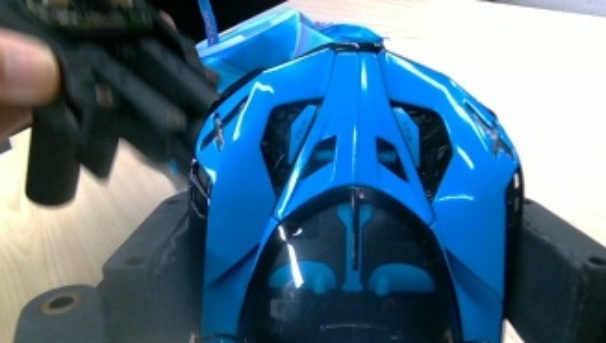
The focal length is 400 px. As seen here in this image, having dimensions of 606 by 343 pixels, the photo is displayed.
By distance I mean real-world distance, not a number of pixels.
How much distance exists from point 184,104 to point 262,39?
17.4cm

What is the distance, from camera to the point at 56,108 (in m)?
0.139

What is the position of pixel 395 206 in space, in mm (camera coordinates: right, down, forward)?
(16, 6, 68)

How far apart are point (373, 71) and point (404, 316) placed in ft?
0.143

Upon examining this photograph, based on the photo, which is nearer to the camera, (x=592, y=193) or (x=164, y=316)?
(x=164, y=316)

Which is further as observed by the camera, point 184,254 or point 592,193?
point 592,193

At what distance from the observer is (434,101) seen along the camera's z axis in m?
0.073

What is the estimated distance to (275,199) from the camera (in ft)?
0.230

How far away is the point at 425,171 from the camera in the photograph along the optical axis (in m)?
0.071

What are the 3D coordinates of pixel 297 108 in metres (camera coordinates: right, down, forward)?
(-0.001, -0.011, 0.074)

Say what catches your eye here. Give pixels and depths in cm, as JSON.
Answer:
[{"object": "blue toy car", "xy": [356, 219], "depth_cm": 6.8}]

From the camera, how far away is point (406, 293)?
0.221 ft

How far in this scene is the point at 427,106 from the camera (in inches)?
2.88

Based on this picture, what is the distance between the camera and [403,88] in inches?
2.93

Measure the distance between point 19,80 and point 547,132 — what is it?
307 mm

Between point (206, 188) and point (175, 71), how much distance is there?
0.117 metres

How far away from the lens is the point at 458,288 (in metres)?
0.068

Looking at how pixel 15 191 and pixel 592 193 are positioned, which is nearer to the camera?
pixel 592 193
